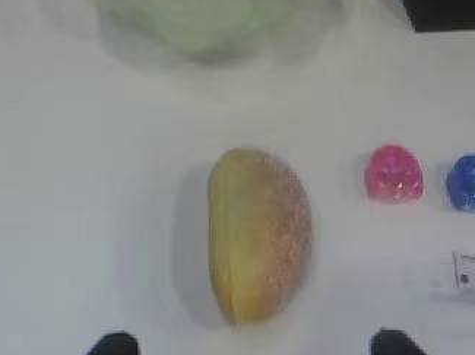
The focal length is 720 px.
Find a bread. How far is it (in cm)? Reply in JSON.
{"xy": [259, 234], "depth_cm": 40.0}
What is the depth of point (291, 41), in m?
0.57
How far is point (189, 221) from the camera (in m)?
0.47
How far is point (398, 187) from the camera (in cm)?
49.1
